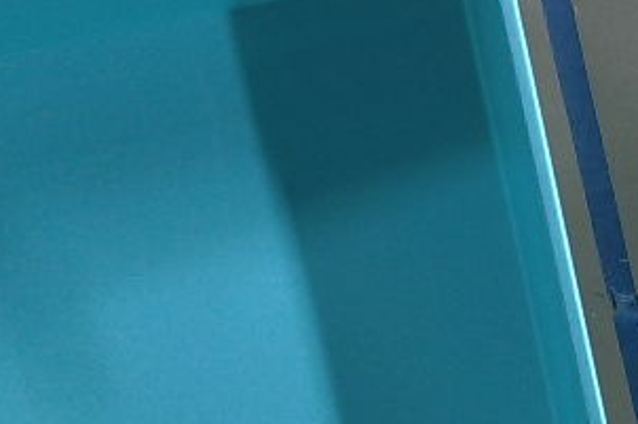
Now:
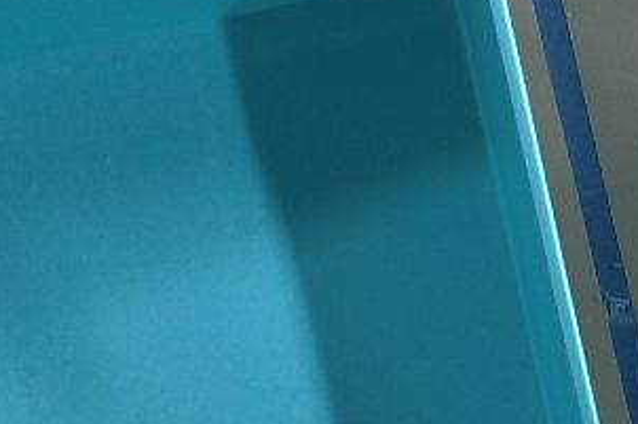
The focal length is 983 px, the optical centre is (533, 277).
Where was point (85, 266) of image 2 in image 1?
[89, 260]
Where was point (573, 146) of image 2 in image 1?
[579, 141]
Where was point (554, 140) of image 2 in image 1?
[560, 135]
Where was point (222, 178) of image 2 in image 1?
[227, 171]
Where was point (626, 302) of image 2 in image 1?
[631, 298]
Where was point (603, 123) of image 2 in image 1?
[609, 118]
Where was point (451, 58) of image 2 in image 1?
[456, 51]
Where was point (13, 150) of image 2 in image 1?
[17, 143]
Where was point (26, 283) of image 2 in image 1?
[29, 276]
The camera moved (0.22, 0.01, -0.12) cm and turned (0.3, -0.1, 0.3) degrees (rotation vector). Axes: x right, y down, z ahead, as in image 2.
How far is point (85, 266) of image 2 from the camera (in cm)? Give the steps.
Same point in image 1: (89, 260)
Lens distortion: small
Corrected for the turn = (89, 260) rotated by (-0.3, 0.1, -0.3) degrees = (91, 267)
Disparity in x = 91 - 85 = 6 px, too small to triangulate
Estimated depth: about 33.2 cm
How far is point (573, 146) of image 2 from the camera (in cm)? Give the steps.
Same point in image 1: (579, 141)
Lens distortion: small
Corrected for the turn = (579, 141) rotated by (-0.3, 0.1, -0.3) degrees = (580, 146)
Disparity in x = 580 - 573 = 7 px, too small to triangulate
Estimated depth: about 33.7 cm
